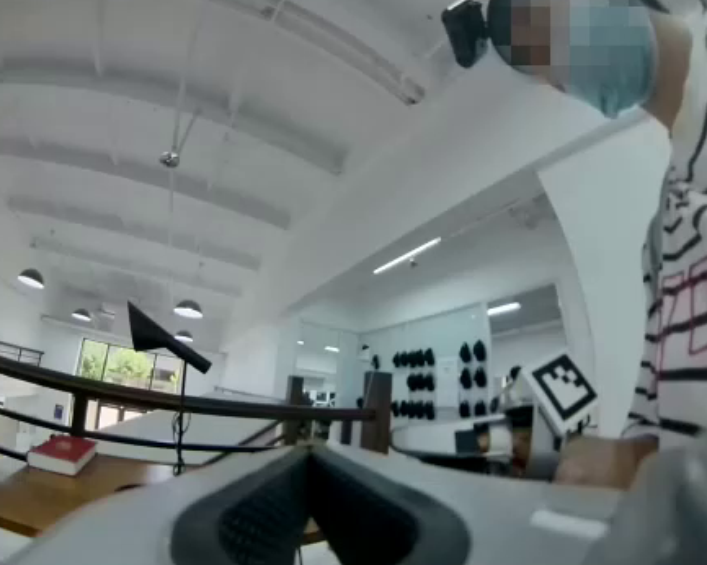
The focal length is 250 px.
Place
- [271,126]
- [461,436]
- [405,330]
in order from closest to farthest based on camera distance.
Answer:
[461,436] → [271,126] → [405,330]

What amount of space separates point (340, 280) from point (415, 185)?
113.9 centimetres

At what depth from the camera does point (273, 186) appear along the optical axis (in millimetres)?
3484

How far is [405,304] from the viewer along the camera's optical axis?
4292 millimetres

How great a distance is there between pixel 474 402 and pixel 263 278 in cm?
427.9

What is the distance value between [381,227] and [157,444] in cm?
212.2

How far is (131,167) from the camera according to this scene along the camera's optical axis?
269.0 centimetres

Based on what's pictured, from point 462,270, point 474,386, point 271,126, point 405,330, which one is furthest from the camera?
point 405,330

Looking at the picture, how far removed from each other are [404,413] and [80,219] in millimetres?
6965

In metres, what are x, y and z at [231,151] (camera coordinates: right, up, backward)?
(-1.495, 1.776, -2.829)

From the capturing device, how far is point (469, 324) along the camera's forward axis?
3.382 m

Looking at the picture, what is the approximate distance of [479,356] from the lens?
122.11 inches

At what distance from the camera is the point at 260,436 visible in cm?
227.3

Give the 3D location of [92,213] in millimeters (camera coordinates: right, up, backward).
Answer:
(-4902, 1637, -3158)

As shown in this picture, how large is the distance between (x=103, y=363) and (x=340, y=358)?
6253 mm

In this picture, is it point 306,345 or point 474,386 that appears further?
point 306,345

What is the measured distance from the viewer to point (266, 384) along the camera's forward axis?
3713 millimetres

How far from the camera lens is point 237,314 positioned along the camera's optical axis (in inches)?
238.31

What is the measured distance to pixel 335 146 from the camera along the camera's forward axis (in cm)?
288.1

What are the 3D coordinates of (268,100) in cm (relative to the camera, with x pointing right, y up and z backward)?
(-79.0, 196.3, -226.7)

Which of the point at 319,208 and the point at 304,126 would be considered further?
the point at 319,208

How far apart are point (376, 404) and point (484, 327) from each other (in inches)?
88.04
